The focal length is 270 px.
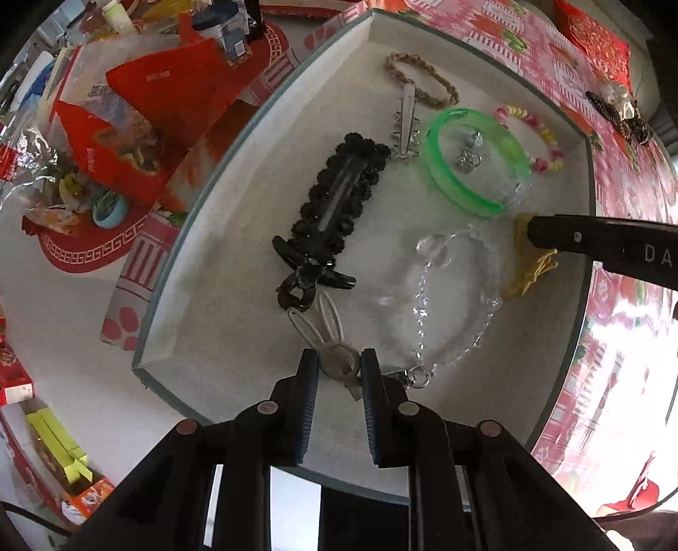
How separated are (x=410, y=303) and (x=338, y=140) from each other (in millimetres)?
102

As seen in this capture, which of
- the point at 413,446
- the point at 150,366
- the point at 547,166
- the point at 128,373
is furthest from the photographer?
the point at 128,373

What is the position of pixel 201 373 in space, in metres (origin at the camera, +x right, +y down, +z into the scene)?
(-0.075, 0.052, 0.125)

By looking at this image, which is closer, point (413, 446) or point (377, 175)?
point (413, 446)

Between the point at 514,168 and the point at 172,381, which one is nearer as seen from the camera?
the point at 172,381

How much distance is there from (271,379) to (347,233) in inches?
3.32

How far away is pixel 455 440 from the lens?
63 mm

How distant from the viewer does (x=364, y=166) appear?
0.136 meters

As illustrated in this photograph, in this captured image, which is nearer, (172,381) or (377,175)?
(172,381)

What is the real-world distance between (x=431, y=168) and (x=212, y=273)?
135 mm

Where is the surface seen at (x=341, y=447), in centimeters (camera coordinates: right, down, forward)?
(0.1, 9.2, 12.3)

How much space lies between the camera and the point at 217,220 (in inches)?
4.91

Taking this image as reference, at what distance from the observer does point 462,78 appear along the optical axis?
157 mm

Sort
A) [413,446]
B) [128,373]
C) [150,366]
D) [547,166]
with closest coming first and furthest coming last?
[413,446] → [150,366] → [547,166] → [128,373]

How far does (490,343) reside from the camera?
0.133m

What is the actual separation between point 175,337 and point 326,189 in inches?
4.51

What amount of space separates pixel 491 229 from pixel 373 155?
0.082 metres

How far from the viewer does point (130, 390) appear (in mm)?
412

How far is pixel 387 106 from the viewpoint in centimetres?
14.9

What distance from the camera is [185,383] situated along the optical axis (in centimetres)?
11.3

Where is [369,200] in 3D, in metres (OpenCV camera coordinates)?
(0.016, -0.040, 0.139)

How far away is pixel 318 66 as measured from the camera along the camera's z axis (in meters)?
0.131

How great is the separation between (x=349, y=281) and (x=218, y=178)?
0.264ft
